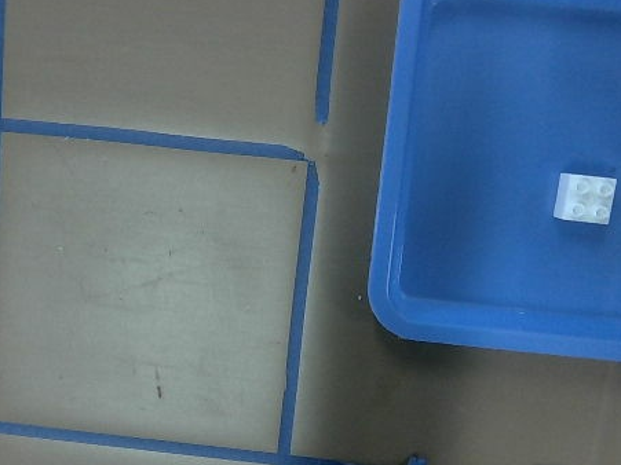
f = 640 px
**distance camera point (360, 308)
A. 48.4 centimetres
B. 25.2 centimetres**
A

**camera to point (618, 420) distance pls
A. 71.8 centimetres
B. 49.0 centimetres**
B

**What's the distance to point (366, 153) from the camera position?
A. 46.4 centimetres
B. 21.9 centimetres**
A

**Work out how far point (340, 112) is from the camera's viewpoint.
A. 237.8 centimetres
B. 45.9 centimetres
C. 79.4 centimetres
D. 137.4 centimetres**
B

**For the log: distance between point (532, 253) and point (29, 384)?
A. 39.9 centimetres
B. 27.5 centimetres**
A

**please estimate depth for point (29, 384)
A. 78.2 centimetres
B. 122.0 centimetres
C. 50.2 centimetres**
C

